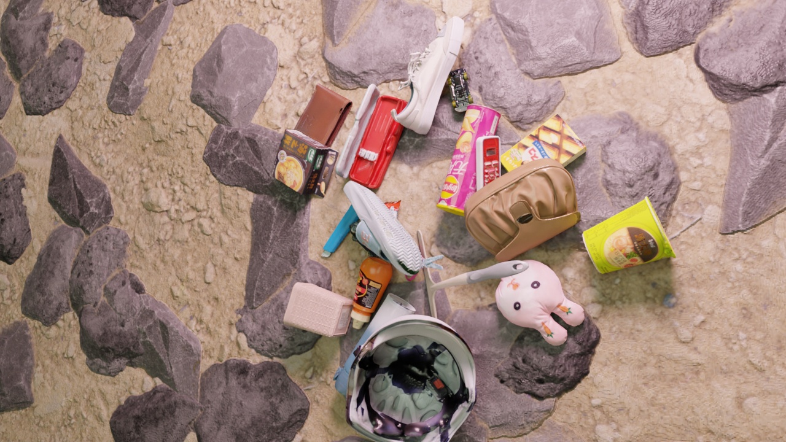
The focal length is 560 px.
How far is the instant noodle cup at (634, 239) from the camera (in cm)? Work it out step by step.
Edge pixels: (590, 259), (661, 224)
Real size across the view ≈ 13.6 cm
Size in the image = √((661 − 590)² + (259 − 224)²) = 79 px
Distance from the camera = focal length × real size ÷ size in the image = 560 × 13.6 ÷ 79 = 96.4 cm
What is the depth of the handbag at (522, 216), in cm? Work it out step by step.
Edge pixels: (470, 234), (572, 179)
Real size across the view ≈ 21.0 cm
Size in the image = √((572 − 470)² + (234 − 179)²) = 116 px
Distance from the camera = focal length × real size ÷ size in the image = 560 × 21.0 ÷ 116 = 101.4 cm
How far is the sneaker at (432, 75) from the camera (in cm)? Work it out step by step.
Edge pixels: (454, 16), (412, 130)
Real size across the view ≈ 24.7 cm
Size in the image = √((454 − 412)² + (130 − 16)²) = 121 px
Distance from the camera = focal length × real size ÷ size in the image = 560 × 24.7 ÷ 121 = 114.3 cm
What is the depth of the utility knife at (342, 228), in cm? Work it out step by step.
Edge pixels: (355, 211), (323, 257)
Real size across the view ≈ 12.1 cm
Size in the image = √((355 − 323)² + (257 − 211)²) = 56 px
Distance from the camera = focal length × real size ÷ size in the image = 560 × 12.1 ÷ 56 = 121.0 cm
